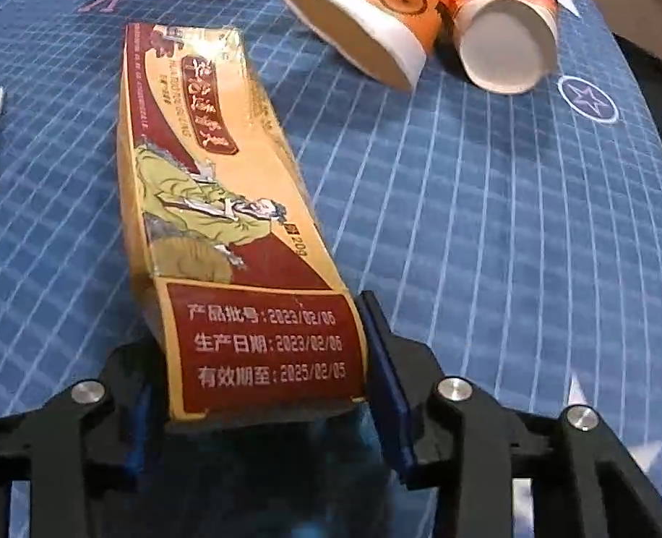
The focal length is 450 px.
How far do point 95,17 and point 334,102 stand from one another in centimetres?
20.1

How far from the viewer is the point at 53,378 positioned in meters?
0.12

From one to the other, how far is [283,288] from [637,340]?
139 millimetres

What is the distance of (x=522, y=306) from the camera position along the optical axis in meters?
0.15

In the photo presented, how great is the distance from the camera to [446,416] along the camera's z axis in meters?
0.08

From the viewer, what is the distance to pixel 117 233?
152 millimetres

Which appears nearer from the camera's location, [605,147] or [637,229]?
[637,229]

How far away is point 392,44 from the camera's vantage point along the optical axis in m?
0.17

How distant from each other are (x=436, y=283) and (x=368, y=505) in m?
0.08

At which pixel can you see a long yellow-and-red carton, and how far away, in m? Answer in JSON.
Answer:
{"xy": [204, 184], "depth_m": 0.116}

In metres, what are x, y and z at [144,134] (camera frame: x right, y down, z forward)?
(-0.054, -0.039, 0.117)

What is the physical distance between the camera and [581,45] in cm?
25.7

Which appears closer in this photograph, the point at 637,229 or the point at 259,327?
the point at 259,327

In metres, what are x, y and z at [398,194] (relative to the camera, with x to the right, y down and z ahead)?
(0.027, -0.029, 0.171)

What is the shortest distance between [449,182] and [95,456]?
158 mm

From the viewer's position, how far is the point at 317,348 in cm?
10.1

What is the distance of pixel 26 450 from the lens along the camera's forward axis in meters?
0.06

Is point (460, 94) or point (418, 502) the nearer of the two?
point (418, 502)
